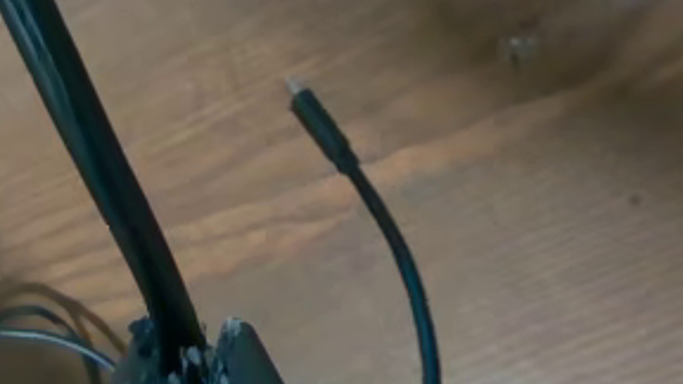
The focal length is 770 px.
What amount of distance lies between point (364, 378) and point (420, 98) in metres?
0.139

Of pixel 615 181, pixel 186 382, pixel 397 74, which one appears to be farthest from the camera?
pixel 397 74

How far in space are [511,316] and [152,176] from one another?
0.639ft

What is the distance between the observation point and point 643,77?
1.259 feet

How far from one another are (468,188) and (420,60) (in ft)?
0.230

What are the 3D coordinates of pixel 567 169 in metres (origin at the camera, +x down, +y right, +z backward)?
(-0.012, 0.100, -0.382)

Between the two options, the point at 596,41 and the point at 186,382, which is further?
the point at 596,41

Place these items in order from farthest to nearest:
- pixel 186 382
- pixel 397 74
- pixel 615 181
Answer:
pixel 397 74 → pixel 615 181 → pixel 186 382

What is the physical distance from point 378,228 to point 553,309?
0.084 m

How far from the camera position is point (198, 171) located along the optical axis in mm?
418

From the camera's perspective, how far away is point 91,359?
1.325 ft

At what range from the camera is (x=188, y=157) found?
0.421m

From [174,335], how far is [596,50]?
34.3cm

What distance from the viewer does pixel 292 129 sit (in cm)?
41.2

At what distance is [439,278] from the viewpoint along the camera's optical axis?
38.2 cm

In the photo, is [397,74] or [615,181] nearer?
[615,181]

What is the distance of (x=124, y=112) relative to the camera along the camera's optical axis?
435mm

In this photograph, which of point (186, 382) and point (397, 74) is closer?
point (186, 382)

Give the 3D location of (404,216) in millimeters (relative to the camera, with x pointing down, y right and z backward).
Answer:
(11, 28, -391)

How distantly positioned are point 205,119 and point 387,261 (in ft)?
0.412

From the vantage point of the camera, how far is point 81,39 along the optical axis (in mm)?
452

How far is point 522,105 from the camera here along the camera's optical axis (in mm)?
392

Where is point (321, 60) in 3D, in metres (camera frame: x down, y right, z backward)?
(-0.071, -0.012, -0.417)
